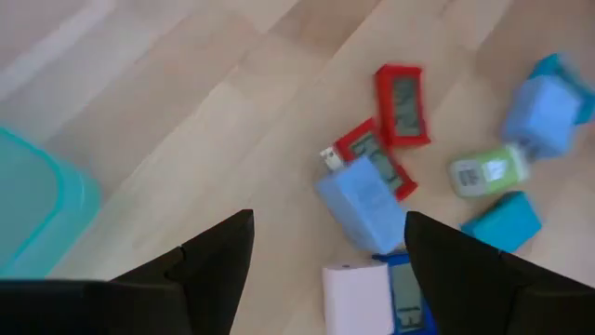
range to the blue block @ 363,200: 17.6 centimetres.
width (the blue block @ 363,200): 5.6 centimetres.
